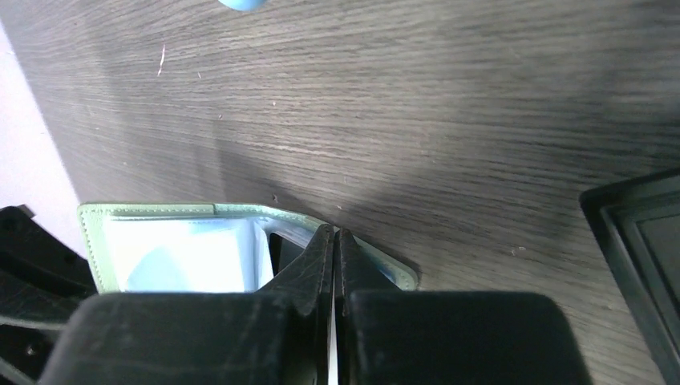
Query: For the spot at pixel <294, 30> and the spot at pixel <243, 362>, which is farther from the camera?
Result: the spot at pixel <294, 30>
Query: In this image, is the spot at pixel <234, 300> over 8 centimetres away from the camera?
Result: no
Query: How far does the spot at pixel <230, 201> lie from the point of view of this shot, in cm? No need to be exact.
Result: 22 centimetres
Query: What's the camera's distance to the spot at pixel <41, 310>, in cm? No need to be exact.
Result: 16 centimetres
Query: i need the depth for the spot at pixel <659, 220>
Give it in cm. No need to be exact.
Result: 6 centimetres
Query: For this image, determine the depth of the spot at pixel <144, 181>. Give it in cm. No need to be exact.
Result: 31 centimetres
